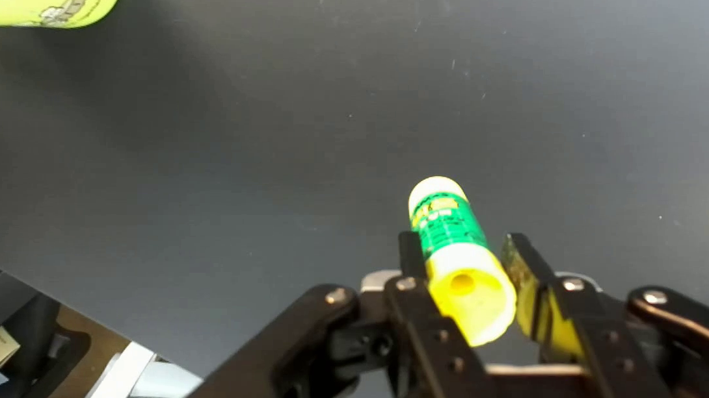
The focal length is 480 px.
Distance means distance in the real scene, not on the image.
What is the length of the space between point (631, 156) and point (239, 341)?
0.324 m

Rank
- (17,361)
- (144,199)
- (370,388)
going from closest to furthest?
(144,199) → (370,388) → (17,361)

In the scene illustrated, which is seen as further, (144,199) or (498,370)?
(144,199)

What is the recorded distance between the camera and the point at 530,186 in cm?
32.9

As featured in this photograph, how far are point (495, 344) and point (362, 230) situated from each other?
0.470ft

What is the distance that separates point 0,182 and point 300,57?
239 mm

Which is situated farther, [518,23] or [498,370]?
[518,23]

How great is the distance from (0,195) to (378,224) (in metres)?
0.276

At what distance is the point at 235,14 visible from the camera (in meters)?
0.310

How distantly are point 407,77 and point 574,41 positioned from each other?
0.107 metres

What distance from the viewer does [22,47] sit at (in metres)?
0.328

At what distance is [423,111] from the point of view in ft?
1.047

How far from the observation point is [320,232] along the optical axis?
352mm

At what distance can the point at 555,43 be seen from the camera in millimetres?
299

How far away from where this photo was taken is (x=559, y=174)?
0.325 meters

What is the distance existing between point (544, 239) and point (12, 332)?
0.802m

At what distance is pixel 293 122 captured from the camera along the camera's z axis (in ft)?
1.077

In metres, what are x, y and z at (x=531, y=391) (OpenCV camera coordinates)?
(0.034, 0.037, 0.088)

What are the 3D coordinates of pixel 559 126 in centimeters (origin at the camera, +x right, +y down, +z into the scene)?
(13.8, -4.8, 31.5)

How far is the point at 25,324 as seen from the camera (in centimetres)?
75.9

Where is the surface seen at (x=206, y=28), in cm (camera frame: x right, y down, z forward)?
(-9.4, -10.9, 31.4)

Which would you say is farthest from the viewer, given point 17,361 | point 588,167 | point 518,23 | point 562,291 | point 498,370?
point 17,361

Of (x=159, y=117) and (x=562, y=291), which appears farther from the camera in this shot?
(x=159, y=117)
